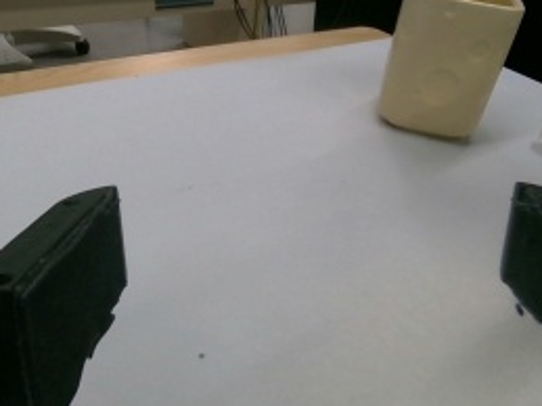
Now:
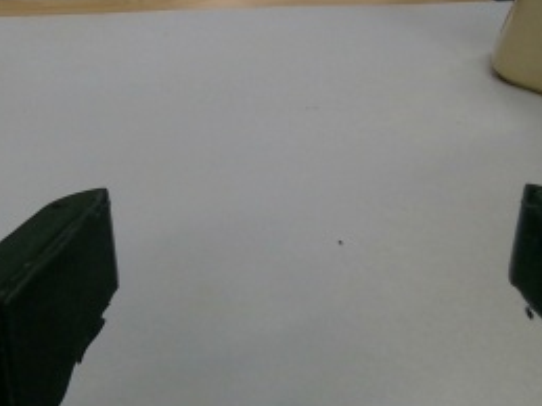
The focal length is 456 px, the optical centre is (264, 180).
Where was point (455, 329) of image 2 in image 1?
out of view
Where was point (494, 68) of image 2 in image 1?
[381, 114]
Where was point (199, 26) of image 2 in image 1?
[72, 105]
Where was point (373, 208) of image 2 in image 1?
[243, 304]
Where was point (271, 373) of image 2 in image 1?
out of view
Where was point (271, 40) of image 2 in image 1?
[149, 112]
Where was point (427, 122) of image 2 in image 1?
[310, 186]
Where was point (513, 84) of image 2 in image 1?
[400, 129]
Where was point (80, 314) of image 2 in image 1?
on the gripper
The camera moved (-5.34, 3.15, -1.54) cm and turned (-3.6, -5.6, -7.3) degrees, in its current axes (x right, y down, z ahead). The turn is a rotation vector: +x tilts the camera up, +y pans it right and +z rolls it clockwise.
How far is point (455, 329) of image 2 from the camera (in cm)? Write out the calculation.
Match in image 1: out of view, so can't triangulate
Estimated depth ≈ 19.1 cm
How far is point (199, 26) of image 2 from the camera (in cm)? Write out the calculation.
Match in image 1: (72, 105)
Lens distortion: small
Corrected for the turn = (72, 105) rotated by (3.6, 5.6, 7.3) degrees = (133, 58)
Shift in x = 133 - 199 = -66 px
Pixels from centre = 133 - 264 = -131 px
Depth = (focal length * move right - pixels from centre * move ahead) / shift = (456 * (-5.34) - (-131) * (-1.54)) / (-66) = (-2435.04 - 201.74) / (-66) = -2636.78 / (-66) = 40.0 cm
